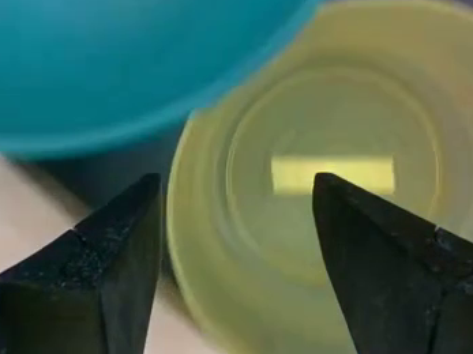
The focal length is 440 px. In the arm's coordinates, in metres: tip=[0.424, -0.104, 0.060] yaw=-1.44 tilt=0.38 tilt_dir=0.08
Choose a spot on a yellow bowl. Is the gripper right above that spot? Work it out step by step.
Yellow bowl: pixel (379, 162)
Where the gripper would land: (228, 179)
Offset right in the picture ≈ 0.050 m
Offset up in the picture ≈ 0.006 m
Picture right, in the arm's axes = (cos(yaw), sin(yaw)) = (cos(-1.44), sin(-1.44)) = (0.130, -0.991)
Picture up, in the arm's axes = (-sin(yaw), cos(yaw)) = (0.991, 0.130)
Move = offset right × picture right + offset up × picture up = 0.050 × (0.130, -0.991) + 0.006 × (0.991, 0.130) = (0.012, -0.049) m
Goal = tip + move = (0.424, -0.104) + (0.012, -0.049) = (0.436, -0.153) m
Distance to move = √(0.012² + (-0.049)²) = 0.050 m
Lined up (within 0.02 m)? 0.050 ≥ 0.02, so no
